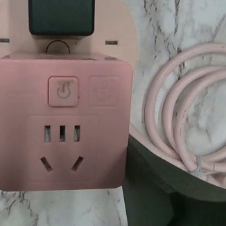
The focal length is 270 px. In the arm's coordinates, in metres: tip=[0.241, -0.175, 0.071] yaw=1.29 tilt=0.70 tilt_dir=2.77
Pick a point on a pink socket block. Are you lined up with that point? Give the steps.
Pink socket block: at (64, 122)
Spot straight below the gripper: (62, 138)
Gap right in the image ≈ 0.000 m
Gap up in the image ≈ 0.019 m
Image right, in the arm's axes = (cos(yaw), sin(yaw)) = (cos(1.29), sin(1.29)) = (0.277, 0.961)
Image up, in the arm's axes = (-sin(yaw), cos(yaw)) = (-0.961, 0.277)
Move = gap right · image right + gap up · image up = 0.000 · (0.277, 0.961) + 0.019 · (-0.961, 0.277) = (-0.018, 0.005) m
New position = tip + move = (0.241, -0.175) + (-0.018, 0.005) = (0.223, -0.170) m
Distance to move = √((-0.018)² + 0.005²) = 0.019 m
Lined up (within 0.02 m)? 0.019 < 0.02, so yes
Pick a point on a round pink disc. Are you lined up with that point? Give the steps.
Round pink disc: at (121, 25)
Spot straight below the gripper: (62, 138)
Gap right in the image ≈ 0.037 m
Gap up in the image ≈ 0.064 m
Image right, in the arm's axes = (cos(yaw), sin(yaw)) = (cos(1.29), sin(1.29)) = (0.277, 0.961)
Image up, in the arm's axes = (-sin(yaw), cos(yaw)) = (-0.961, 0.277)
Move = gap right · image right + gap up · image up = 0.037 · (0.277, 0.961) + 0.064 · (-0.961, 0.277) = (-0.051, 0.053) m
New position = tip + move = (0.241, -0.175) + (-0.051, 0.053) = (0.190, -0.122) m
Distance to move = √((-0.051)² + 0.053²) = 0.074 m
Lined up (within 0.02 m)? 0.074 ≥ 0.02, so no
